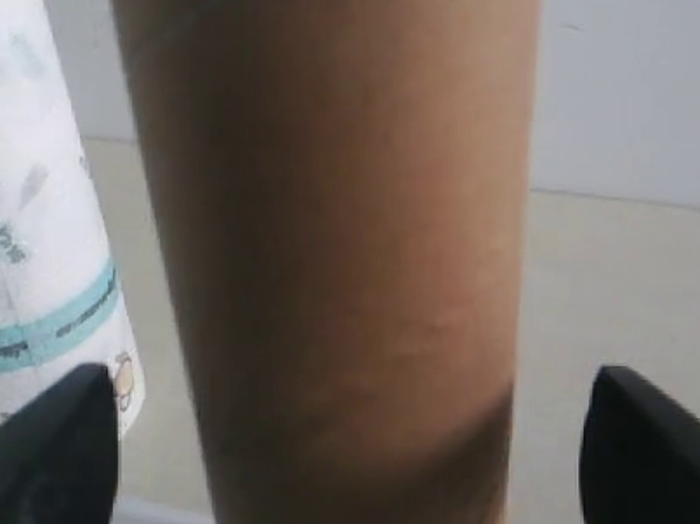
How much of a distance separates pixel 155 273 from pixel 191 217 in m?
0.406

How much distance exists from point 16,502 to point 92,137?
1.895 feet

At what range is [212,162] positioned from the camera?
89 millimetres

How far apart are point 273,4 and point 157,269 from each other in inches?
17.00

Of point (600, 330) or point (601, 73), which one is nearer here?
point (600, 330)

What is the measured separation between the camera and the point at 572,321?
42.8 centimetres

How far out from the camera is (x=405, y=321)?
0.325 feet

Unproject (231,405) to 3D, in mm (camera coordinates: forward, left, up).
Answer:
(111, 15, -18)

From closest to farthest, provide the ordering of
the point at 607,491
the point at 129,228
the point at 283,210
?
the point at 283,210, the point at 607,491, the point at 129,228

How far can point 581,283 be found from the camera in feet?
1.480

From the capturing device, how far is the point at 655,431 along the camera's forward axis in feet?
0.325

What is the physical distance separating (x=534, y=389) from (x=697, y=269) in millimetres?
128

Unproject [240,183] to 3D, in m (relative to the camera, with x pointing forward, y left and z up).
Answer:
(0.089, 0.011, 0.008)

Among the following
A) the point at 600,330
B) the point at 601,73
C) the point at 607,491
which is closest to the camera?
the point at 607,491

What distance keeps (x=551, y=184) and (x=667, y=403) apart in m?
0.422

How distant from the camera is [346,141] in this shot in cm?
8.4

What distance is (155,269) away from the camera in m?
0.494

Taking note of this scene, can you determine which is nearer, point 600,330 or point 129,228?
point 600,330

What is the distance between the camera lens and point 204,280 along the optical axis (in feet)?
0.331

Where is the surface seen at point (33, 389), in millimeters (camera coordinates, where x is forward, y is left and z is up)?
(349, 126, -50)

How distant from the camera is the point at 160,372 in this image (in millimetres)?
422

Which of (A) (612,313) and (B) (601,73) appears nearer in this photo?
(A) (612,313)
